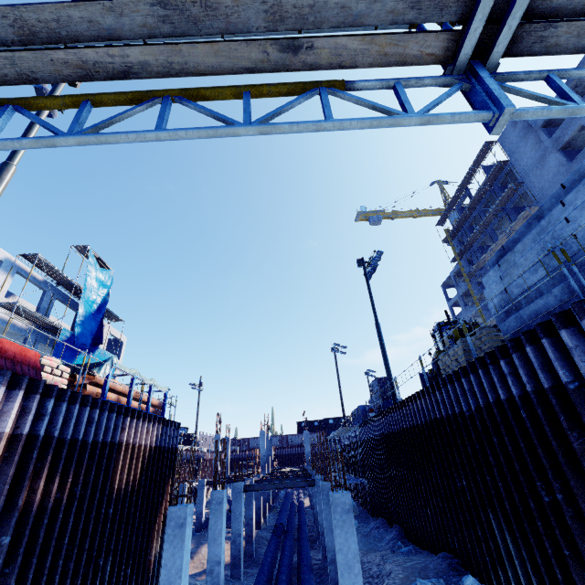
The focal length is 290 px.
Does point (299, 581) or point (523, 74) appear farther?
point (299, 581)

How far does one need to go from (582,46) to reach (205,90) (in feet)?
8.00

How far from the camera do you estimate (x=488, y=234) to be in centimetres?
4162

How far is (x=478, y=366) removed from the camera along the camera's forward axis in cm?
845

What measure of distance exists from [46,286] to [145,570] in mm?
21710

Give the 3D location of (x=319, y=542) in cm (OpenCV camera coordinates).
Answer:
(185, 1716, 2008)

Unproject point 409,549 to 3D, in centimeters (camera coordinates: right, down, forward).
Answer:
(530, 1161, 1320)

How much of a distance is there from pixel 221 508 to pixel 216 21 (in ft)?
52.8

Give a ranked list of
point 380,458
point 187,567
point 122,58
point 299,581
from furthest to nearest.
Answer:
1. point 380,458
2. point 299,581
3. point 187,567
4. point 122,58

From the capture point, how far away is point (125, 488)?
426 inches

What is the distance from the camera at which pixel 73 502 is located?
8211mm

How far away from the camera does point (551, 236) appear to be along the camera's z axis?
662 centimetres

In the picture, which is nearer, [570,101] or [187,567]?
[570,101]

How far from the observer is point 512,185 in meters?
34.6

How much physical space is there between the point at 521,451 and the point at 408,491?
973 centimetres

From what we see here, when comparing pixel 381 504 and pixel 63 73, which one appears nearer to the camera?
pixel 63 73

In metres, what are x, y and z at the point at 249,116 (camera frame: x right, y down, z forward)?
(-0.25, -1.05, 1.74)

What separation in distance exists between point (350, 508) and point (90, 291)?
88.1ft

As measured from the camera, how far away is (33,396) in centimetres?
720

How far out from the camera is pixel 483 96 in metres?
1.78

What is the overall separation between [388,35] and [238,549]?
21602 millimetres

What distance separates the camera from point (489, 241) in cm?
4431

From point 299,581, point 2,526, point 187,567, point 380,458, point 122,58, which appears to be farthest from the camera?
point 380,458
